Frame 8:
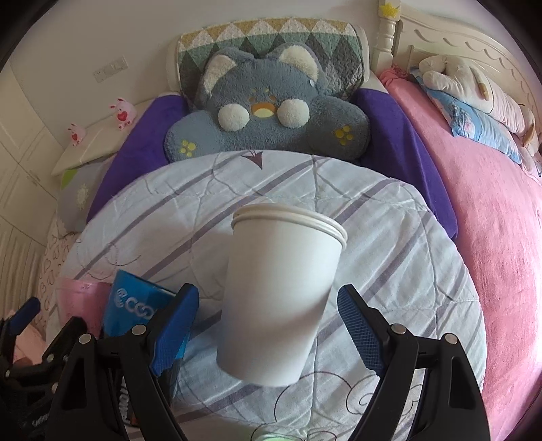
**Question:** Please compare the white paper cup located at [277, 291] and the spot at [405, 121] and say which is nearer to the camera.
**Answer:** white paper cup located at [277, 291]

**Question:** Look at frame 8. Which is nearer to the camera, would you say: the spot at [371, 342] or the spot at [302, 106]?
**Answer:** spot at [371, 342]

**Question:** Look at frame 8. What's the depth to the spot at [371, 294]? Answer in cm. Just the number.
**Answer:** 14

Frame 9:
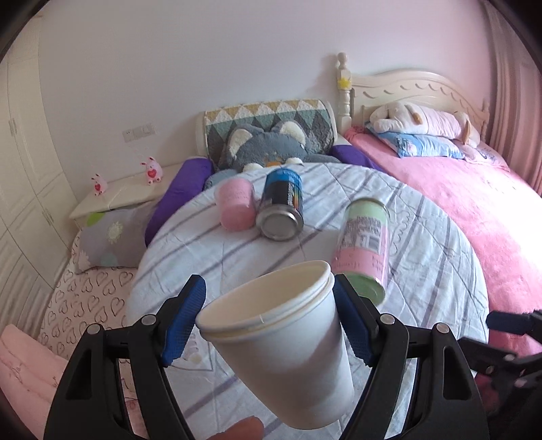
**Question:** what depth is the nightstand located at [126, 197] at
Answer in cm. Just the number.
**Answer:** 104

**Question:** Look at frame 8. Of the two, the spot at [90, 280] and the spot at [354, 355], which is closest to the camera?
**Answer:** spot at [354, 355]

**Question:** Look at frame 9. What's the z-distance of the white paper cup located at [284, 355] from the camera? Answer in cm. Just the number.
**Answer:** 7

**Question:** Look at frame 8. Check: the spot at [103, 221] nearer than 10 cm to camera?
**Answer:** No.

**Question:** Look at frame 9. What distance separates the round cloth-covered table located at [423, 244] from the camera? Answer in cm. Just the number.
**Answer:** 25

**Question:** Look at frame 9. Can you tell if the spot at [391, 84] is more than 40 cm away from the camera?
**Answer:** Yes.

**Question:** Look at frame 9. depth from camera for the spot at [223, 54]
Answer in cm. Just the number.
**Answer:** 86

